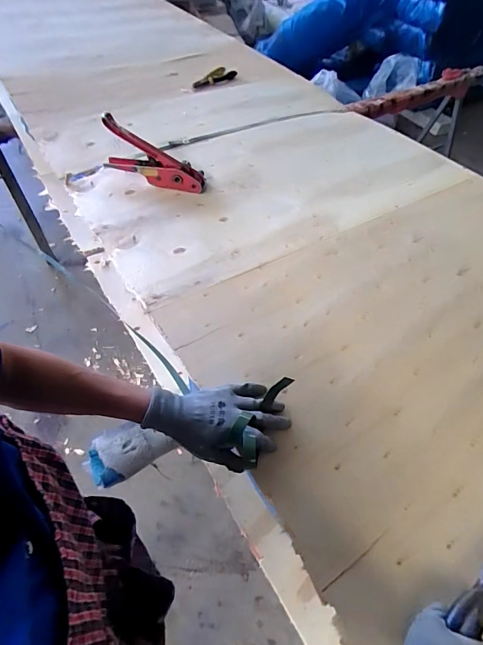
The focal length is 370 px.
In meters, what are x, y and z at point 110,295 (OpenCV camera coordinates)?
(-0.377, -0.079, 1.079)

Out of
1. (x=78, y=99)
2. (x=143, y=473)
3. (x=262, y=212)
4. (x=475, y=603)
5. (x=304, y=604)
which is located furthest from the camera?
(x=143, y=473)

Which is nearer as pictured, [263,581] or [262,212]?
[262,212]

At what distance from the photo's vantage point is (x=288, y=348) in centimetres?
62.2

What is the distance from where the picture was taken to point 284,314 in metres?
0.662

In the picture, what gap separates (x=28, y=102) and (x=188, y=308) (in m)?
0.986

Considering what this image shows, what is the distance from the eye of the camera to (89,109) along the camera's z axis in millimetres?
1131

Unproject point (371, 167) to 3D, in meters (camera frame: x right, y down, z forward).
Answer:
(0.356, -0.422, 1.021)

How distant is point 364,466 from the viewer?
1.785 feet

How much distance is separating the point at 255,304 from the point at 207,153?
0.563m

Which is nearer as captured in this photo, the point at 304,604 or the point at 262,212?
the point at 304,604

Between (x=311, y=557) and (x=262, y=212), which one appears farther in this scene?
(x=262, y=212)

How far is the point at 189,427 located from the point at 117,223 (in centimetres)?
54.6

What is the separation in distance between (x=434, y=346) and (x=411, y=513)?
0.286 m

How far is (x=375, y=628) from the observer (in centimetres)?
46.2

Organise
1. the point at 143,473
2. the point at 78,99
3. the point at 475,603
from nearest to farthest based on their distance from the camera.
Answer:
the point at 475,603 → the point at 78,99 → the point at 143,473

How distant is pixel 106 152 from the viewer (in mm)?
1032

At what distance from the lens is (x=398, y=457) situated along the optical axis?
55.8 centimetres

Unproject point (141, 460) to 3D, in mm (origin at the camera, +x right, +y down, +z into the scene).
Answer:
(-213, 293, 795)

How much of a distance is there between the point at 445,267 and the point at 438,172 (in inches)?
16.94

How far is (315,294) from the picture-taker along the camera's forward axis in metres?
0.703

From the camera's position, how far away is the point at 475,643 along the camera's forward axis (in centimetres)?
43.4

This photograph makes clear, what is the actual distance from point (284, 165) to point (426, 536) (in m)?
0.883
